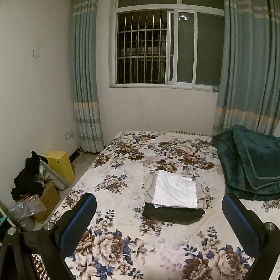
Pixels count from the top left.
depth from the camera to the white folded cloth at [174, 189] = 0.7 m
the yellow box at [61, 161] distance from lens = 1.5 m
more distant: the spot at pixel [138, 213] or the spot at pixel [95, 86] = the spot at pixel [95, 86]
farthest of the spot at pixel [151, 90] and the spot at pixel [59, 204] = the spot at pixel [151, 90]
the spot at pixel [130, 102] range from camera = 1.9 m
